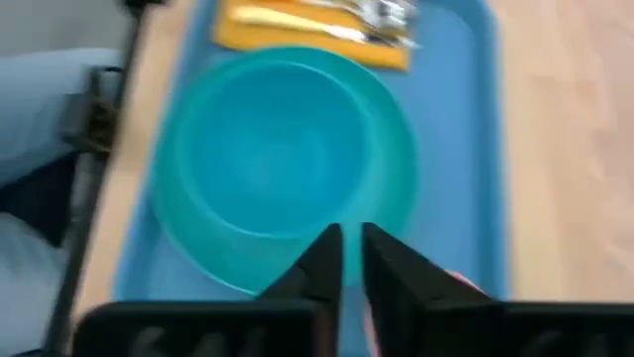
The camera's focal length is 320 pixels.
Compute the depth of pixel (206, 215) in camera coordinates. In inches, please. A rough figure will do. ~9in.
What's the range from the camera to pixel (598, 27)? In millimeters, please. ~398mm.
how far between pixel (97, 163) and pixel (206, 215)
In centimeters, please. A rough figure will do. ~17cm.
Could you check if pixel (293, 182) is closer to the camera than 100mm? No.
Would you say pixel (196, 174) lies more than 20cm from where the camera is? Yes.
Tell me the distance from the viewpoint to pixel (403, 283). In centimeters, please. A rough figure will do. ~7cm.
